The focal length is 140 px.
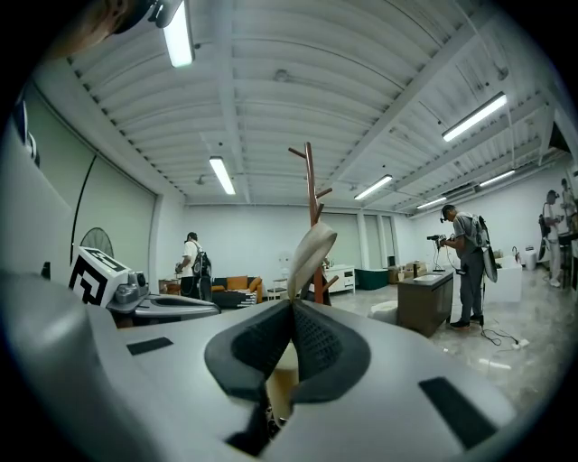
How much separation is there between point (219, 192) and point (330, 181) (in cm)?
361.4

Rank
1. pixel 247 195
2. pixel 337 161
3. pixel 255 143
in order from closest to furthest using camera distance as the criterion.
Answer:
pixel 255 143 → pixel 337 161 → pixel 247 195

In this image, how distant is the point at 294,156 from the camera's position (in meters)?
2.875

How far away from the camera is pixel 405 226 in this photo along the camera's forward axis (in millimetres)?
5888

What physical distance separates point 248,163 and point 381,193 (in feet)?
15.377

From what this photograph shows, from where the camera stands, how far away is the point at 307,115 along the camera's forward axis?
184.3cm

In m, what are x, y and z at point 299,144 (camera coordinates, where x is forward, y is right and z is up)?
(2.522, 0.184, 1.797)

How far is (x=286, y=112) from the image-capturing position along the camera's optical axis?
5.801ft

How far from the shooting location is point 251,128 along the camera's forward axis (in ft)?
6.675

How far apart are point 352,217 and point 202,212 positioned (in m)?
6.172

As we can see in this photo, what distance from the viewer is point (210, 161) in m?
2.125

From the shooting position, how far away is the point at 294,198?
16.557 feet

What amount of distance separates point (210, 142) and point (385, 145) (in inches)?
142.60

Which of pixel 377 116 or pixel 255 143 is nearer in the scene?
pixel 377 116

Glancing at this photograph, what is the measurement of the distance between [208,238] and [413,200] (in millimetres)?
8548

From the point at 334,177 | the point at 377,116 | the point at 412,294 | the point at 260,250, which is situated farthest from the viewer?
the point at 260,250

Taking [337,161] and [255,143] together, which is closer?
[255,143]

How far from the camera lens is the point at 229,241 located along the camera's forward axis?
179.10 inches

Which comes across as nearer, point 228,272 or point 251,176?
point 251,176

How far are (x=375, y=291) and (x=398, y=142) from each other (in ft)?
15.391

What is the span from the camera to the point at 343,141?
2.381 meters

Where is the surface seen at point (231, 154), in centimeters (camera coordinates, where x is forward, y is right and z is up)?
(263.9, -129.2, 170.9)

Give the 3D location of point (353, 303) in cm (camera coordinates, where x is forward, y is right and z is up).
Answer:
(348.2, 182.1, -206.3)
